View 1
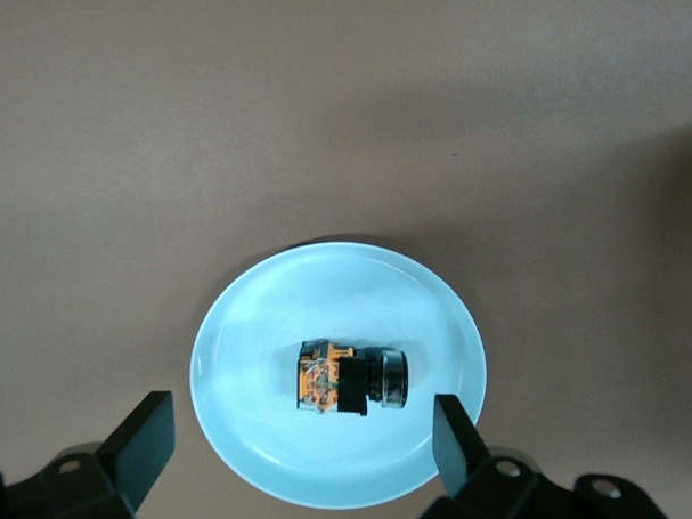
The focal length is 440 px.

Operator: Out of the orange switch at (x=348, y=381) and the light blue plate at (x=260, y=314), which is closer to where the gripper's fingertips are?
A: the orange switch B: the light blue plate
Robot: A
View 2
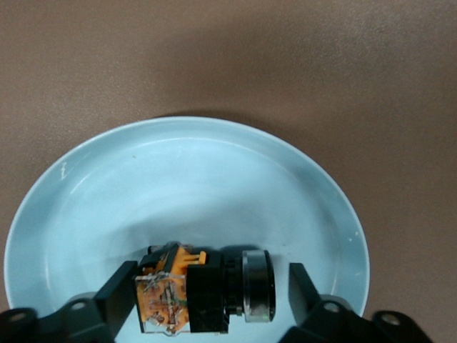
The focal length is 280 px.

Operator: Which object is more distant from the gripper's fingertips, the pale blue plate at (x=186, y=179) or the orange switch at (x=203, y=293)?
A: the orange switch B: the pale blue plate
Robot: B
